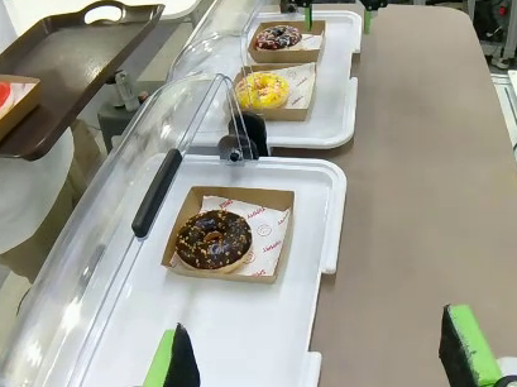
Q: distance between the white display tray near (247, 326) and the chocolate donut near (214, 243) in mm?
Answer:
113 mm
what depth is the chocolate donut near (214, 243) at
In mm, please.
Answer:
545 mm
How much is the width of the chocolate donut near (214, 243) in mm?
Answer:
92 mm
